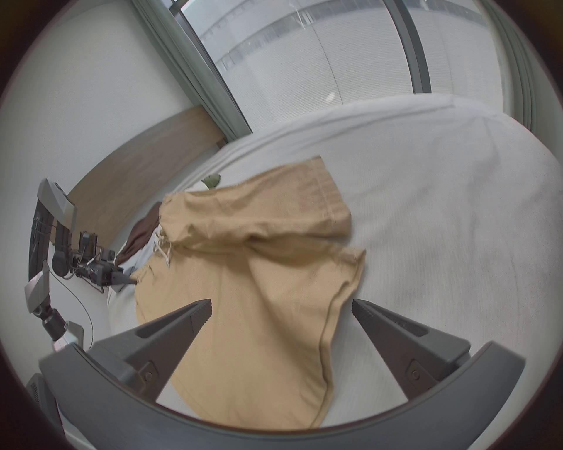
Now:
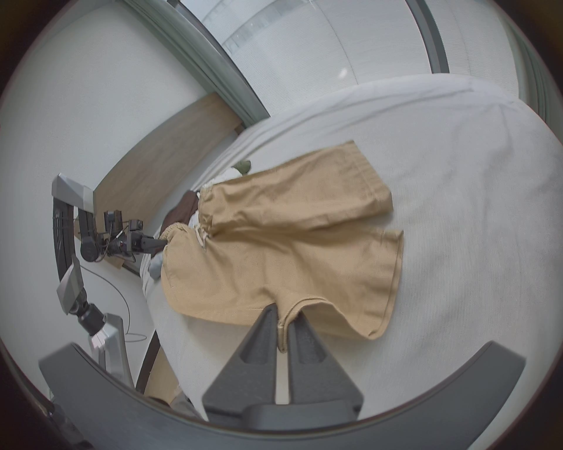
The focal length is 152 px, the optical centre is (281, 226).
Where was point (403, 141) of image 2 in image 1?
[372, 155]
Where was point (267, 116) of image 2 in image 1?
[250, 132]
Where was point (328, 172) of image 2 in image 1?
[288, 189]
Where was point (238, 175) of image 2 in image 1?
[205, 188]
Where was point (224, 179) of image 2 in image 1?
[189, 190]
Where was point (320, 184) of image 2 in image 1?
[277, 201]
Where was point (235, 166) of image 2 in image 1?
[204, 179]
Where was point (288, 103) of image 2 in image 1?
[270, 121]
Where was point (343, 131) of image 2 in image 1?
[312, 147]
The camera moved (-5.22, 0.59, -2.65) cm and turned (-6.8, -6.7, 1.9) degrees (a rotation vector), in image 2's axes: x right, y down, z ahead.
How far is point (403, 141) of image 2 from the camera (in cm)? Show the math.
Match in image 1: (372, 155)
Lens distortion: too large to triangulate
Depth: about 22.7 cm
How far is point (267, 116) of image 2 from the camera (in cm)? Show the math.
Match in image 1: (250, 132)
Lens distortion: too large to triangulate
Depth: about 115.6 cm
